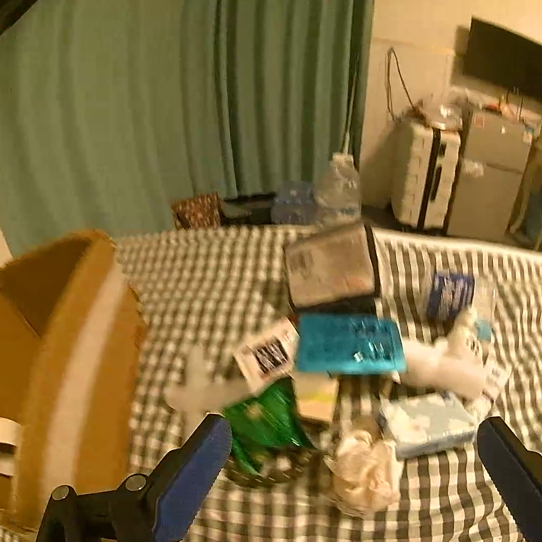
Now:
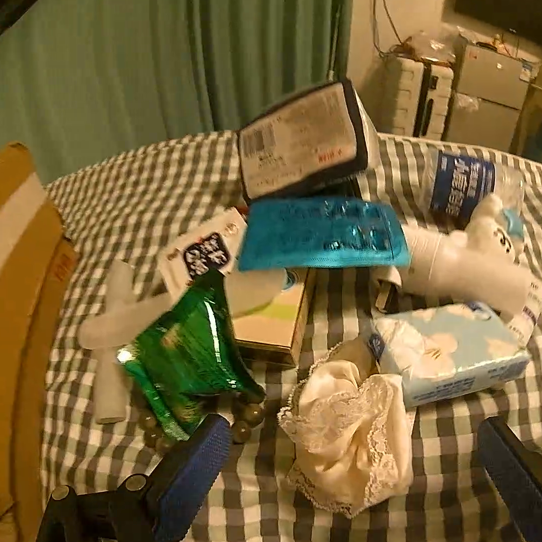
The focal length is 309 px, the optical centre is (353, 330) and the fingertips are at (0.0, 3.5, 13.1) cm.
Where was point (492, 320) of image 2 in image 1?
[456, 406]
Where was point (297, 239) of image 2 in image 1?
[334, 350]
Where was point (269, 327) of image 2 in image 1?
[317, 407]
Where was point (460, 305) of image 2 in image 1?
[436, 395]
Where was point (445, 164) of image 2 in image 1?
[437, 283]
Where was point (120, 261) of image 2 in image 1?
[191, 341]
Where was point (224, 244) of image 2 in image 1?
[283, 348]
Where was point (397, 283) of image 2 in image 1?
[397, 381]
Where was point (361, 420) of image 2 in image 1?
[371, 464]
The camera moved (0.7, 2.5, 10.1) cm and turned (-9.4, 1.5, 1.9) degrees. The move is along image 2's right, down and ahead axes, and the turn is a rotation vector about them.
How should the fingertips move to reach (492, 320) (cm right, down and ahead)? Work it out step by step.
Same point in image 1: (456, 406)
Lens distortion: small
With the camera's turn undone = (456, 406) rotated by (9.4, -1.5, -1.9) degrees = (446, 350)
Disparity in x = 446 - 492 = -46 px
Pixels from centre = 446 - 353 = 93 px
Depth = (focal length * move right - pixels from centre * move ahead) / disparity = (309 * 0.7 - 93 * 10.1) / (-46) = (216.3 - 939.3) / (-46) = -723 / (-46) = 15.7 cm
Right of the camera ≈ 7.6 cm
Down from the camera ≈ -0.6 cm
From the fingertips = (right, down, depth) - fingertips = (7.6, -0.6, 15.7) - (0.0, 3.5, 13.1) = (7.6, -4.1, 2.6) cm
Between the fingers? no
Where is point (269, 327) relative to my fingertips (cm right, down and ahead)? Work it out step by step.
Same point in image 1: (317, 407)
Lens distortion: small
With the camera's turn undone = (317, 407) rotated by (9.4, -1.5, -1.9) degrees = (312, 356)
Disparity in x = 312 - 269 = 43 px
Pixels from centre = 312 - 353 = -41 px
Depth = (focal length * move right - pixels from centre * move ahead) / disparity = (309 * 0.7 - (-41) * 10.1) / 43 = (216.3 - (-414.1)) / 43 = 630.4 / 43 = 14.7 cm
Right of the camera = (x - centre x) * depth / focal length = (269 - 353) * 14.7 / 309 = -4.0 cm
Down from the camera = (y - centre y) * depth / focal length = (327 - 330) * 14.7 / 309 = -0.1 cm
From the fingertips = (right, down, depth) - fingertips = (-4.0, -0.1, 14.7) - (0.0, 3.5, 13.1) = (-4.0, -3.6, 1.6) cm
Between the fingers? no
